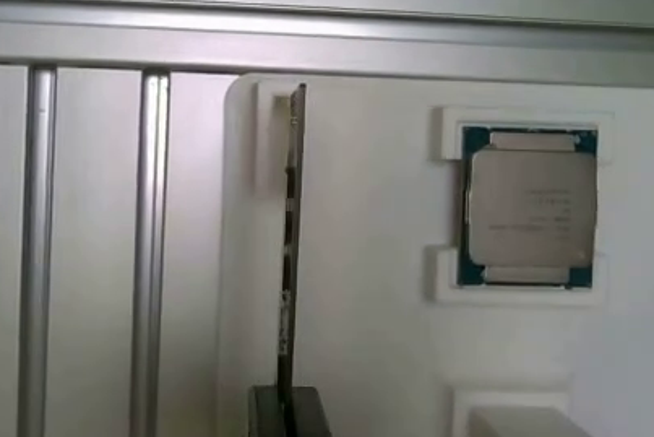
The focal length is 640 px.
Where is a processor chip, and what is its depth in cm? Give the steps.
Position in the image: (528, 179)
Endpoints: (526, 283), (531, 131)
Size in the image = √((531 - 526)² + (283 - 131)²) = 152 px
Real size ≈ 5.0 cm
Depth = focal length · real size / size in the image = 640 · 5.0 / 152 = 21.1 cm
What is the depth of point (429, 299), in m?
0.22
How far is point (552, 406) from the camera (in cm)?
21.4
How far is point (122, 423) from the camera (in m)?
0.23
